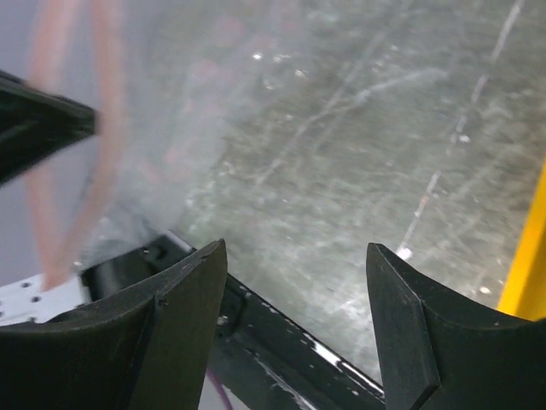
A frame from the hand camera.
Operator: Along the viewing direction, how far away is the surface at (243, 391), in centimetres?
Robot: 44.7 centimetres
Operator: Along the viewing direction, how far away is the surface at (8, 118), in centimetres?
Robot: 20.9 centimetres
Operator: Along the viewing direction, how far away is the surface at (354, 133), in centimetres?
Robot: 40.4 centimetres
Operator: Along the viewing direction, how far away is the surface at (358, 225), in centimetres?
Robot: 39.0 centimetres
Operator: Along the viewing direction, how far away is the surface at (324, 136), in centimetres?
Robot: 42.4 centimetres
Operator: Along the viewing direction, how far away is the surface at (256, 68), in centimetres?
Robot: 49.4 centimetres
